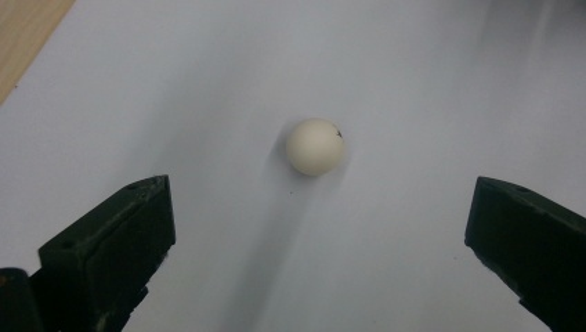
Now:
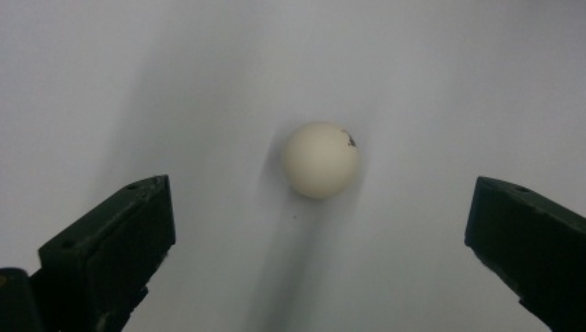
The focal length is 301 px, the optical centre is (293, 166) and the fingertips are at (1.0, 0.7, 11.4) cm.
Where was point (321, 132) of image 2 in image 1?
[315, 126]
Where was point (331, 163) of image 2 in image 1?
[322, 146]
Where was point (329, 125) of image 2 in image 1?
[323, 120]
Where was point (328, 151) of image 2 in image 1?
[320, 140]
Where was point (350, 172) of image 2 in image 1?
[336, 155]
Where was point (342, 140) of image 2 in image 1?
[331, 132]
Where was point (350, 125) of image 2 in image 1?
[340, 120]
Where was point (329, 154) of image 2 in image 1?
[321, 142]
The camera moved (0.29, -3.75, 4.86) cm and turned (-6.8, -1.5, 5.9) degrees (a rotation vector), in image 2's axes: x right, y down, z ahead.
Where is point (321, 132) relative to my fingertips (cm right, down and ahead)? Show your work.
Match in image 1: (315, 126)
Lens distortion: small
Without the rotation = (315, 126) rotated by (6.8, 1.5, -5.9) degrees = (317, 86)
Parallax in y = 86 − 132 = -46 px
Pixels from centre = 86 − 166 = -80 px
Depth = (focal length × move down − pixels from centre × move ahead) ÷ parallax = (301 × (-3.75) − (-80) × 4.86) ÷ (-46) = (-1128.75 − (-388.8)) ÷ (-46) = -739.95 ÷ (-46) = 16.1 cm
Right of the camera = (x − centre x) × depth ÷ focal length = (321 − 293) × 16.1 ÷ 301 = 1.5 cm
Down from the camera = (y − centre y) × depth ÷ focal length = (132 − 166) × 16.1 ÷ 301 = -1.8 cm
Offset = (right, down, depth) − fingertips = (1.5, -1.8, 16.1) − (1.0, 0.7, 11.4) = (0.5, -2.5, 4.7) cm
If I closed now, would that point be between the fingertips? no
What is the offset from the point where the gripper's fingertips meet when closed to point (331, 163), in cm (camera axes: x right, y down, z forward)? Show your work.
Match in image 1: (322, 146)
Lens distortion: small
Without the rotation = (322, 146) rotated by (6.8, 1.5, -5.9) degrees = (326, 106)
Parallax in y = 106 − 163 = -57 px
Pixels from centre = 106 − 166 = -60 px
Depth = (focal length × move down − pixels from centre × move ahead) ÷ parallax = (301 × (-3.75) − (-60) × 4.86) ÷ (-57) = (-1128.75 − (-291.6)) ÷ (-57) = -837.15 ÷ (-57) = 14.7 cm
Right of the camera = (x − centre x) × depth ÷ focal length = (331 − 293) × 14.7 ÷ 301 = 1.9 cm
Down from the camera = (y − centre y) × depth ÷ focal length = (163 − 166) × 14.7 ÷ 301 = -0.1 cm
Offset = (right, down, depth) − fingertips = (1.9, -0.1, 14.7) − (1.0, 0.7, 11.4) = (0.9, -0.8, 3.3) cm
If I closed now, would that point be between the fingertips? no
